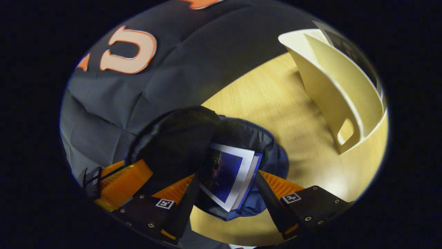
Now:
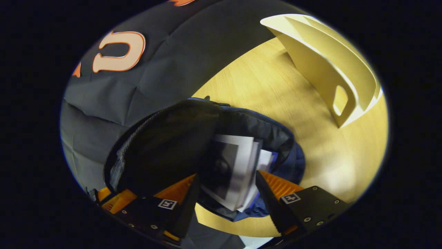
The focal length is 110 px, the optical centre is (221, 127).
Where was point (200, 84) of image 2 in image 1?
[206, 98]
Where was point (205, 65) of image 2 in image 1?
[213, 80]
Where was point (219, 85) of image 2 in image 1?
[225, 100]
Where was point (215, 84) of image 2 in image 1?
[222, 98]
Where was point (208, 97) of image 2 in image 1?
[212, 110]
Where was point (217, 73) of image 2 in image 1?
[223, 88]
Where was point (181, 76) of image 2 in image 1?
[190, 89]
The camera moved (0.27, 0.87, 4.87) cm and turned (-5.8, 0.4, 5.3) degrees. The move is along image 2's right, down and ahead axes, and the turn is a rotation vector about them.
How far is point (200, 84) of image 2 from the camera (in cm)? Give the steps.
Match in image 1: (206, 98)
Lens distortion: too large to triangulate
Estimated depth ≈ 45.8 cm
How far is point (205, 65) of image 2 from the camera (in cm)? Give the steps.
Match in image 1: (213, 80)
Lens distortion: too large to triangulate
Estimated depth ≈ 38.7 cm
